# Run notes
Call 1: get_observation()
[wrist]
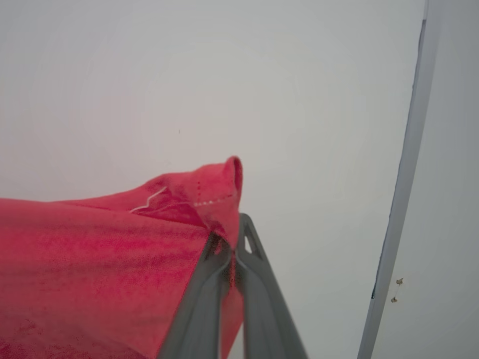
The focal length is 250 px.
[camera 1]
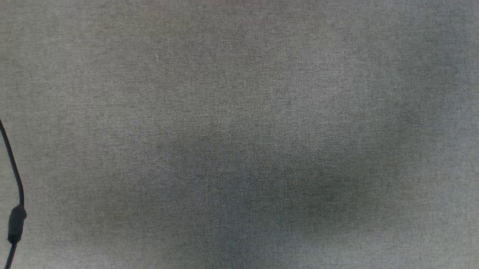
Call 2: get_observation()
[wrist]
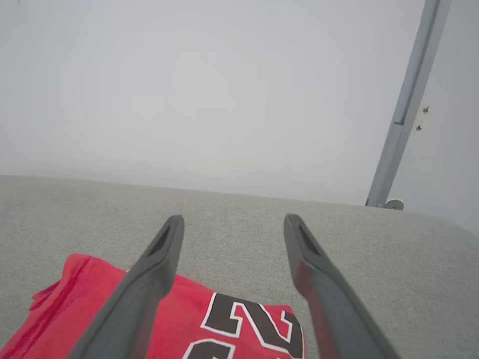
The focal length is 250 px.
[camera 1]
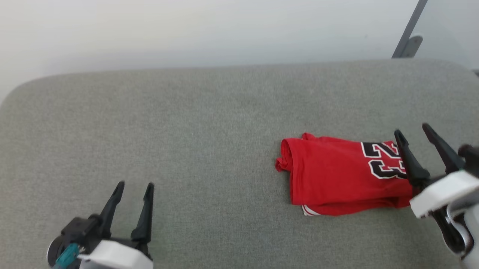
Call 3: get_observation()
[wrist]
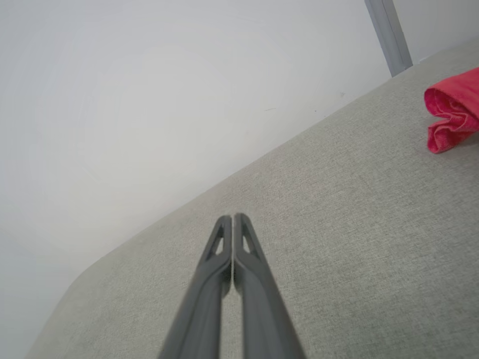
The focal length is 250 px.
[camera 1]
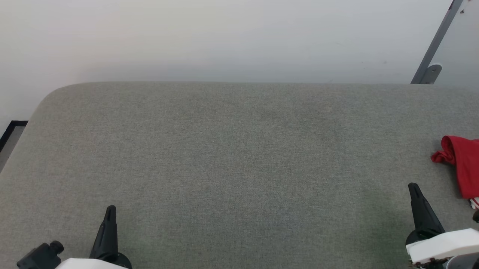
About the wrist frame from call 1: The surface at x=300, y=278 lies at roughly 33.6 cm from the camera.
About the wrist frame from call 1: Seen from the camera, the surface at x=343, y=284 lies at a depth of 36.1 cm.
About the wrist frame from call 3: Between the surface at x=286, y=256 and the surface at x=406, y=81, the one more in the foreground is the surface at x=286, y=256.
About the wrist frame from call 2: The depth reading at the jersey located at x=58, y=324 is 17.4 cm.
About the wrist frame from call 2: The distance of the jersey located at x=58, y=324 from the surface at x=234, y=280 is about 15.5 cm.
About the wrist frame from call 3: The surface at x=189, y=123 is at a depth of 44.2 cm.
